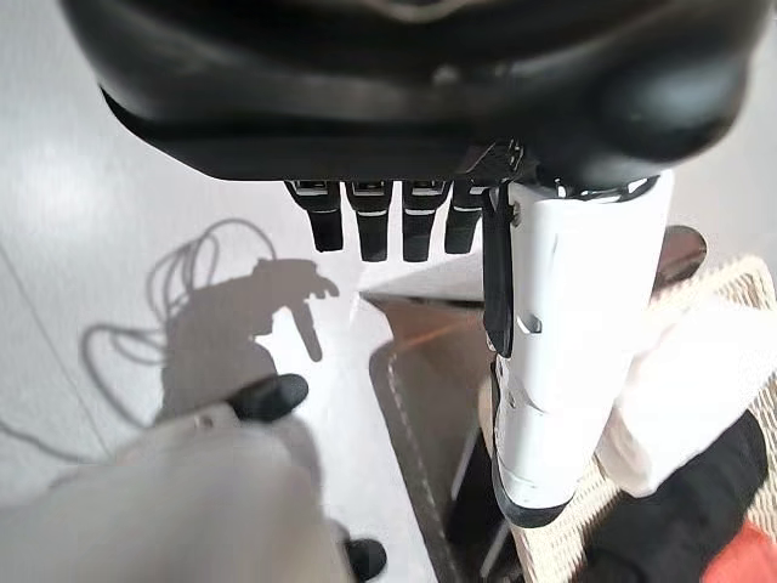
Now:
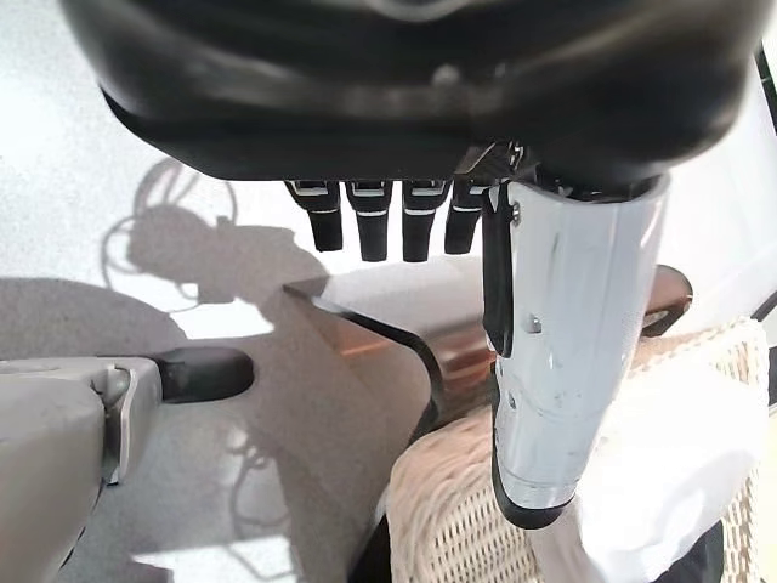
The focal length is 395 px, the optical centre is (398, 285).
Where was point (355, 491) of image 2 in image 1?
[440, 460]
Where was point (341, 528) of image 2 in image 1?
[434, 493]
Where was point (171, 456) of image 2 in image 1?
[291, 441]
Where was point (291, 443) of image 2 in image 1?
[383, 424]
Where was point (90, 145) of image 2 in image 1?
[199, 202]
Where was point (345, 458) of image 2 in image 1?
[428, 433]
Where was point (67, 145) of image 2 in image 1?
[183, 205]
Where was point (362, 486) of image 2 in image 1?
[446, 456]
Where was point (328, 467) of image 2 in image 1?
[415, 441]
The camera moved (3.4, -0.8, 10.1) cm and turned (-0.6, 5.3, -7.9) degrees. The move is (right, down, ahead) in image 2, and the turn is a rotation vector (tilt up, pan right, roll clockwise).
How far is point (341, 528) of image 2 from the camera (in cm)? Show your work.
Match in image 1: (434, 493)
Lens distortion: small
With the camera's turn undone = (434, 493) rotated by (0.6, -5.3, 7.9) degrees = (369, 488)
Parallax in y = 488 − 528 = -40 px
Pixels from centre = 488 − 285 = 203 px
Depth = (focal length × move down − pixels from centre × move ahead) / parallax = (395 × (-0.8) − 203 × 10.1) / (-40) = (-316 − 2050.3) / (-40) = -2366.3 / (-40) = 59.2 cm
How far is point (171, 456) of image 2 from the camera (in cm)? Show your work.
Match in image 1: (291, 441)
Lens distortion: small
With the camera's turn undone = (291, 441) rotated by (0.6, -5.3, 7.9) degrees = (230, 422)
Parallax in x = 230 − 171 = 59 px
Pixels from centre = 230 − 398 = -168 px
Depth = (focal length × move right − pixels from centre × move ahead) / parallax = (395 × 3.4 − (-168) × 10.1) / 59 = (1343 − (-1696.8)) / 59 = 3039.8 / 59 = 51.5 cm
